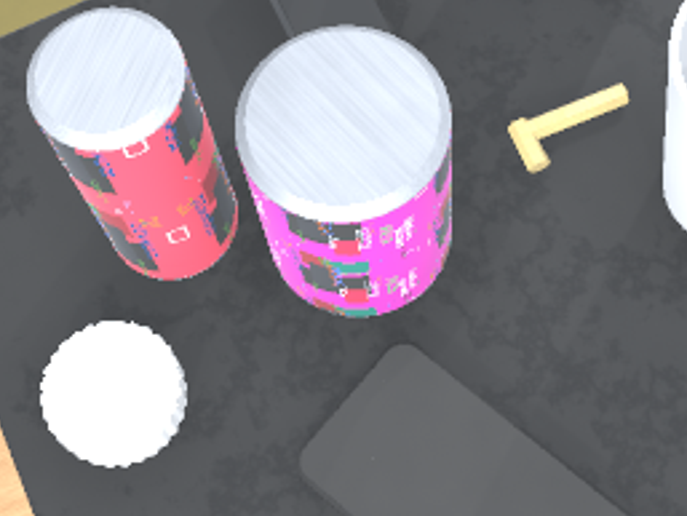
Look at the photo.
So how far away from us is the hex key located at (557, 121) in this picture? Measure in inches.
23.1

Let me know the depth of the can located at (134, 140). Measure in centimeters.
46.2

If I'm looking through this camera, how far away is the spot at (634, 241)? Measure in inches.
22.7

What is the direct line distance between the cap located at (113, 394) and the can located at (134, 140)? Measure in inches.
5.1

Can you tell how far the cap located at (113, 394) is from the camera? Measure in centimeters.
55.3

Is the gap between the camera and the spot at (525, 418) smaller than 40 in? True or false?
True

